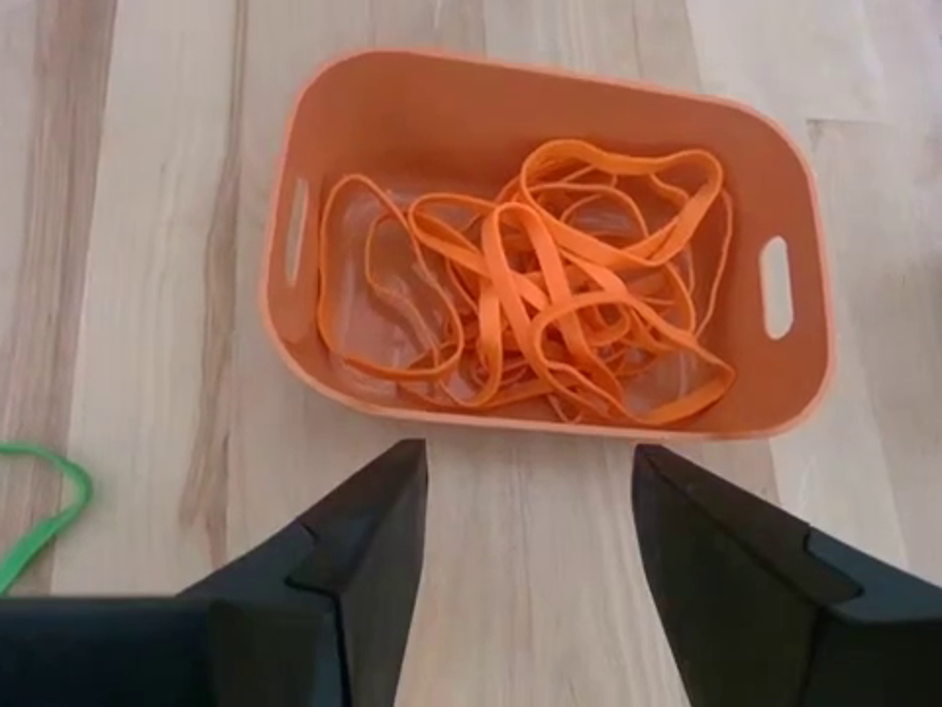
Prompt: Is the orange basket at (768, 374) positioned to the left or right of the gripper in this frame?
Response: right

Prompt: Would the orange basket at (768, 374) remain out ahead of the end effector after it moves 5 inches forward? (yes/no)
Response: no

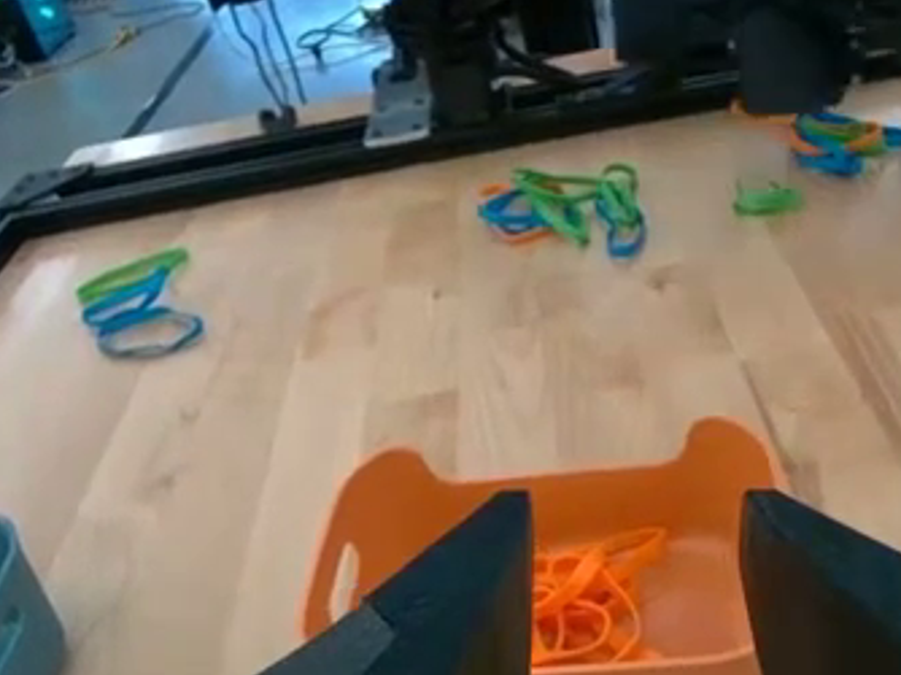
Prompt: Is the orange basket at (554, 606) positioned to the left or right of the gripper in this frame?
Response: left

Prompt: Would the orange basket at (554, 606) remain out ahead of the end effector after it moves 3 inches forward? (yes/no)
Response: yes

